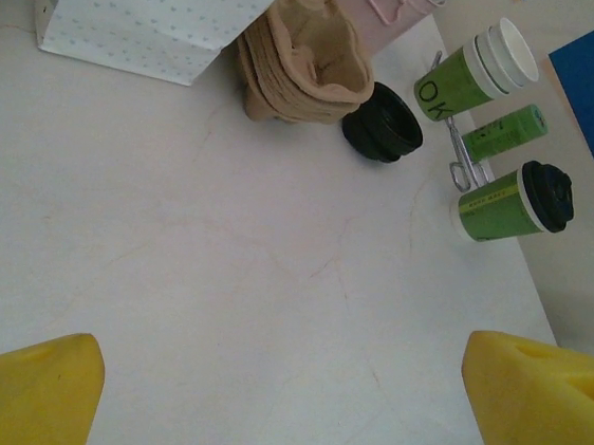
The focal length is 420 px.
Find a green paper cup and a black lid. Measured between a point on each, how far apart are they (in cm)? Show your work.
Green paper cup: pixel (530, 200), depth ~ 46.7 cm
Black lid: pixel (545, 183), depth ~ 46.5 cm
Offset across the image ~ 2.5 cm
Depth offset = 46.7 - 46.5 = 0.2 cm
Total distance = sqrt(offset across the image**2 + depth offset**2) = sqrt(2.5**2 + 0.2**2) = 2.5 cm
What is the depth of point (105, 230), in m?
0.26
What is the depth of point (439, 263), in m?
0.49
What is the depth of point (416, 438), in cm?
37.2
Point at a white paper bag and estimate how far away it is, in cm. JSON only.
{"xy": [153, 10], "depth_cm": 25.8}
